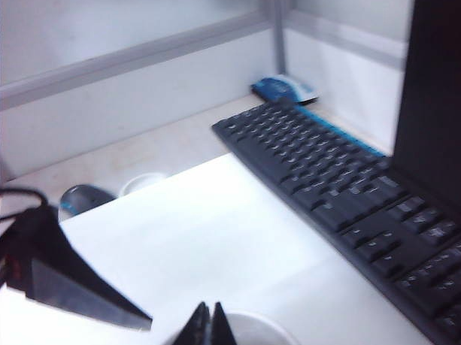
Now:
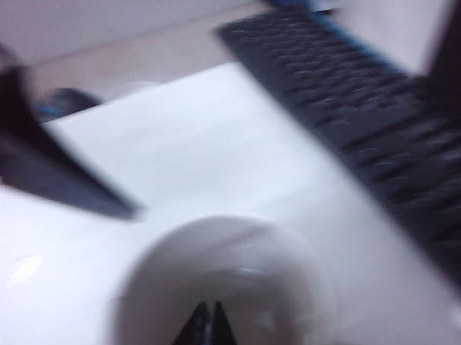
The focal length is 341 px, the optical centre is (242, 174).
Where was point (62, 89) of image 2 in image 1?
[76, 188]
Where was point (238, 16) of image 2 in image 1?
[233, 109]
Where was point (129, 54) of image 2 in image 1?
[137, 149]
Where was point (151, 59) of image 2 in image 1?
[157, 152]
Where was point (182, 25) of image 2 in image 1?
[184, 119]
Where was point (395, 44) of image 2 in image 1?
[375, 126]
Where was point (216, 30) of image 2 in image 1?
[214, 126]
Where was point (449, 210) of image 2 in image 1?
[436, 287]
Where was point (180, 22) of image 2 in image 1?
[182, 117]
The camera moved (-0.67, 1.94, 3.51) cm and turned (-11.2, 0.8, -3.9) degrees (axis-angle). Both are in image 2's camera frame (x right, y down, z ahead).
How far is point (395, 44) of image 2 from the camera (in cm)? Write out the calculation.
Match in image 1: (375, 126)
Lens distortion: small
Without the rotation = (375, 126) rotated by (11.2, -0.8, 3.9) degrees = (381, 65)
Disparity in y = 65 - 44 = 21 px
Pixels from centre = 65 - 174 = -109 px
Depth = (focal length × move down - pixels from centre × move ahead) / disparity = (341 × 1.94 - (-109) × 3.51) / 21 = (661.54 - (-382.59)) / 21 = 1044.13 / 21 = 49.7 cm
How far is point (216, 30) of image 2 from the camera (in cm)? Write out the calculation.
Match in image 1: (214, 126)
Lens distortion: small
Without the rotation = (214, 126) rotated by (11.2, -0.8, 3.9) degrees = (214, 53)
Disparity in y = 53 - 30 = 23 px
Pixels from centre = 53 - 174 = -121 px
Depth = (focal length × move down - pixels from centre × move ahead) / disparity = (341 × 1.94 - (-121) × 3.51) / 23 = (661.54 - (-424.71)) / 23 = 1086.25 / 23 = 47.2 cm
